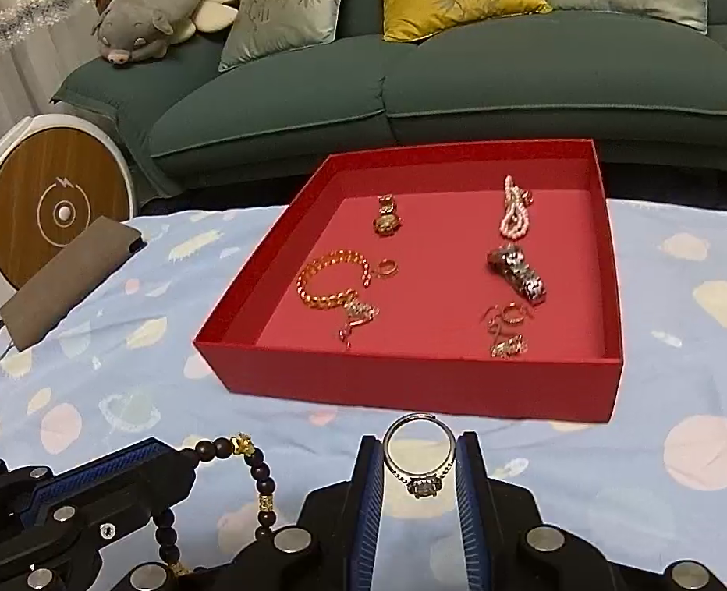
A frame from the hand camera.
Q1. The spot at pixel x=573, y=411 further away than the spot at pixel x=270, y=550?
A1. yes

Q2. Depth estimate for the spot at pixel x=96, y=165, please. Report lengths in cm. A rough figure will do. Reply in plain English.
A2. From where the picture was taken, the spot at pixel x=96, y=165 is about 111 centimetres away.

Q3. If you stretched a string from the spot at pixel x=239, y=405 straight to the spot at pixel x=92, y=62, how long would it be in cm? A rough figure will do. Reply in plain English.
A3. Going straight from the spot at pixel x=239, y=405 to the spot at pixel x=92, y=62 covers 138 centimetres.

Q4. Looking at this photo, would you say the spot at pixel x=239, y=405 is nearer to the camera than the spot at pixel x=321, y=287?
A4. yes

Q5. the depth at the spot at pixel x=92, y=62 in cm? A rough figure will do. Reply in plain English.
A5. By my estimate, the spot at pixel x=92, y=62 is 116 centimetres from the camera.

Q6. Find the depth of the spot at pixel x=161, y=37. Report lengths in cm. A rough figure will do. Reply in plain English.
A6. From the viewpoint of this photo, the spot at pixel x=161, y=37 is 115 centimetres away.

Q7. So how far is the spot at pixel x=96, y=165 from the spot at pixel x=161, y=37 in cm? A rough figure will do. Reply in plain English.
A7. A straight line from the spot at pixel x=96, y=165 to the spot at pixel x=161, y=37 would be 41 centimetres long.

